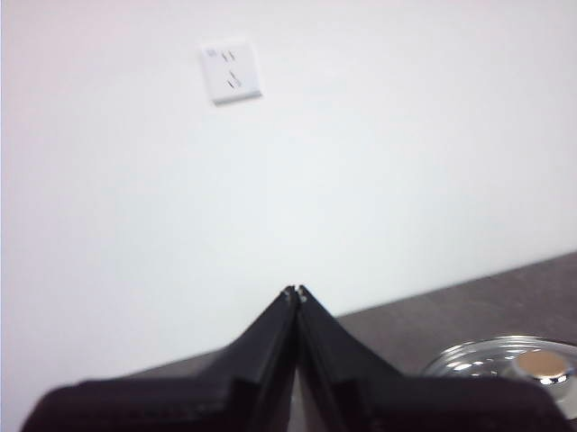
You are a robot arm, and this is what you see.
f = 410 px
Seen from the camera, the surface at 443,36 lies at a depth of 77.3cm.
The surface at 477,19 has a depth from the camera of 77.7cm.
The distance from the camera to the surface at 424,94 comes out to 79.3cm.
The range from the camera to the surface at 242,268 is 81.2cm.
Relative to the camera, the surface at 409,266 sits at a depth of 88.9cm.
The estimated depth of the surface at 517,87 from the camera is 82.4cm.
In camera coordinates, the surface at 324,249 has a depth of 83.8cm.
